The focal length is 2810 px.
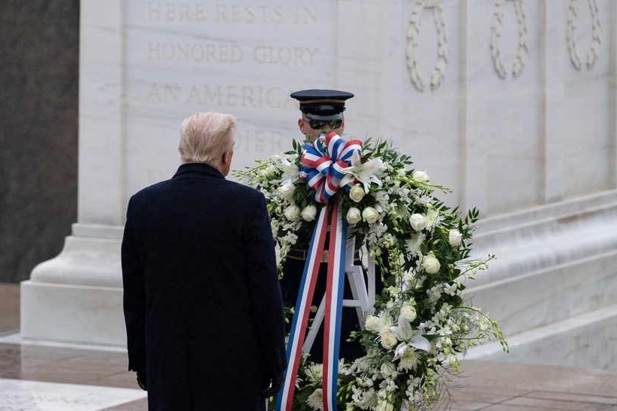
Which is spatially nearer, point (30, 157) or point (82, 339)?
point (82, 339)

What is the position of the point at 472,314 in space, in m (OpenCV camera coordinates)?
(0.57, 0.38, 9.69)

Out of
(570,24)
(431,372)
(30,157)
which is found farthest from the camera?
(30,157)

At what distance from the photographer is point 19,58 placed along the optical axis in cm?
3095

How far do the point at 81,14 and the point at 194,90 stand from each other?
0.92 metres

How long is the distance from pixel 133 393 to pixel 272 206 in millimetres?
5487

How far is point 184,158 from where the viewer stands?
351 inches

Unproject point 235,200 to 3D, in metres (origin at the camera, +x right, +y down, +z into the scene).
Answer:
(-0.23, -0.02, 8.70)

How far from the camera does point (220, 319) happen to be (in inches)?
343

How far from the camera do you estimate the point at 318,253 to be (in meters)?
9.61

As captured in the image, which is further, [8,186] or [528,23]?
[8,186]

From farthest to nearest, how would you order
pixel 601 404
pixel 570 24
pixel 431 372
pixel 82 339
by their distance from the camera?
pixel 570 24 → pixel 82 339 → pixel 601 404 → pixel 431 372

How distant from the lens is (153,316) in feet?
29.0

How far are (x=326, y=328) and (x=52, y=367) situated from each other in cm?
732

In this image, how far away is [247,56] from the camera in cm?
1792

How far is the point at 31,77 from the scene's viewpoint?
3101 cm

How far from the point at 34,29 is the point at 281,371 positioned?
2243 centimetres

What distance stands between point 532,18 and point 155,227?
11.9 meters

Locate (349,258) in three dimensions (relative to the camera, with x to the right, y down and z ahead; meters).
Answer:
(0.14, 0.18, 9.73)

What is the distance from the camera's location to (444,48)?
60.7 feet

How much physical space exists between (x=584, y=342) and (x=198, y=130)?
447 inches

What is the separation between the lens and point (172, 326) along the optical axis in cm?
878
